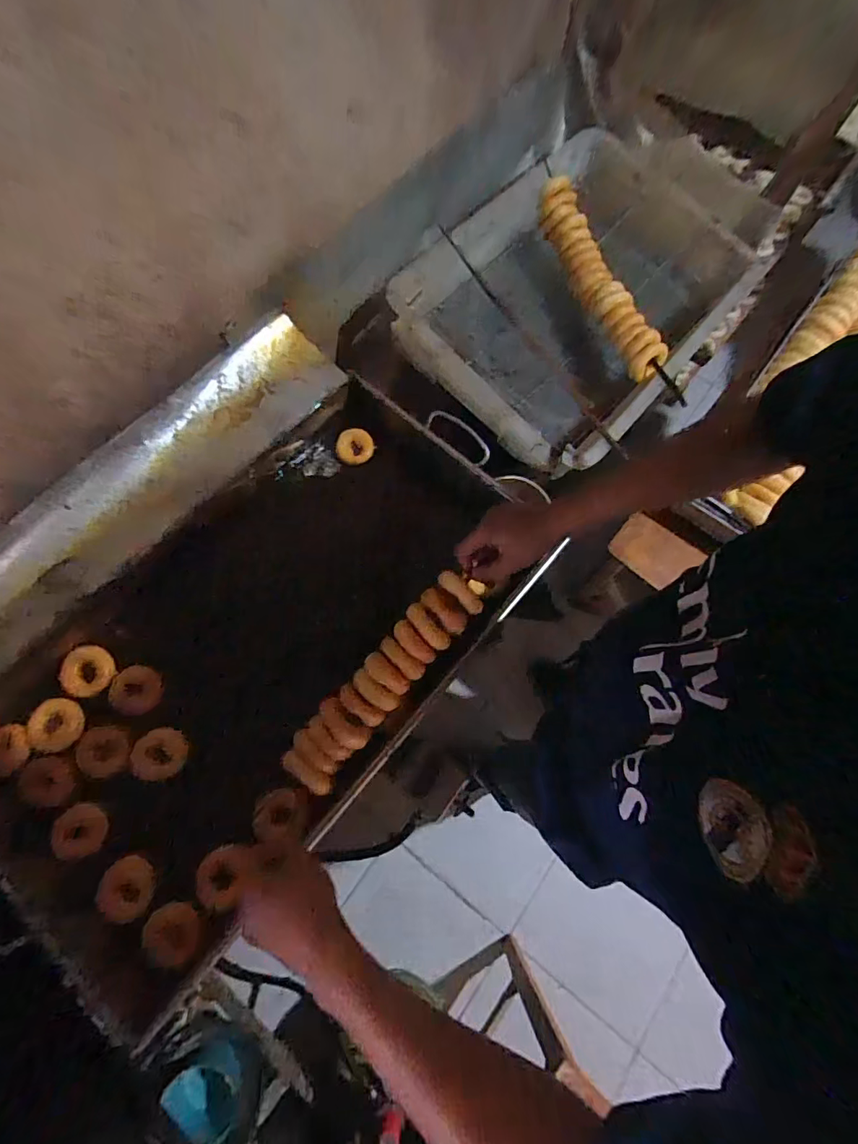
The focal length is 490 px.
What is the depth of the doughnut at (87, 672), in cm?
76.8
